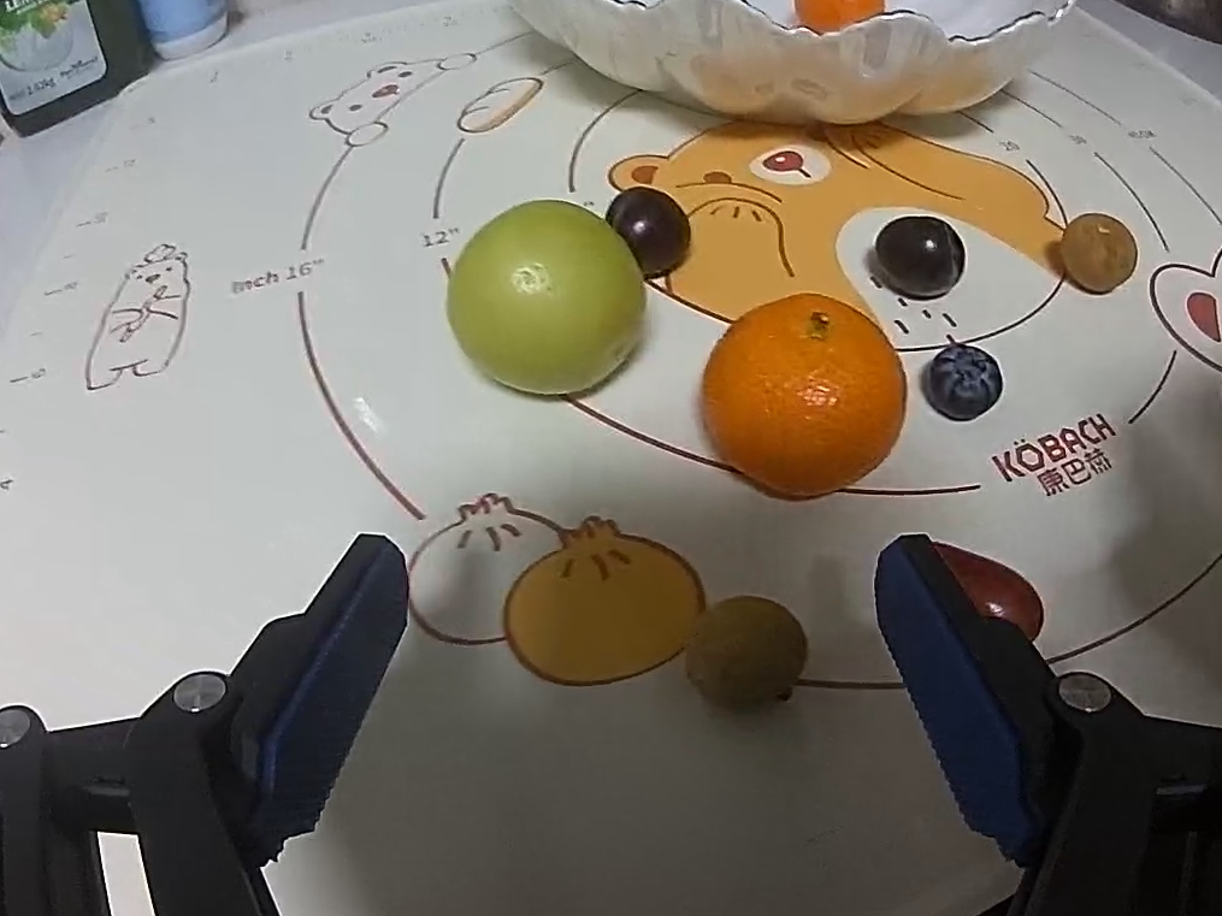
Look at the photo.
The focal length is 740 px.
What is the depth value of the blueberry at <961, 380>?

Roughly 17.9 cm from the viewpoint.

the depth at the small orange fruit at <801, 380>?

Close to 15.0 cm.

To grasp the small orange fruit at <801, 380>, what opening width is needed?

That'd be about 4.5 cm.

what is distance of the green fruit at <545, 288> to the camera

Close to 16.6 cm.

How wide is the green fruit at <545, 288>, so I know how far to open the claw?

I'd say 4.6 cm.

